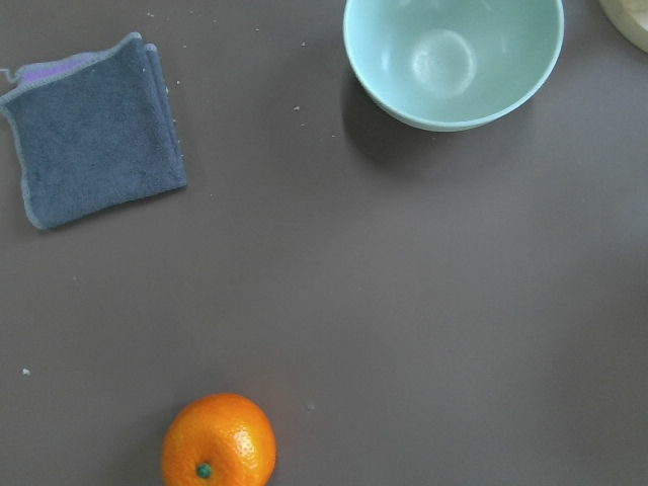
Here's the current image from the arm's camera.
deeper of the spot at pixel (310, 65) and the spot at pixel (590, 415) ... the spot at pixel (310, 65)
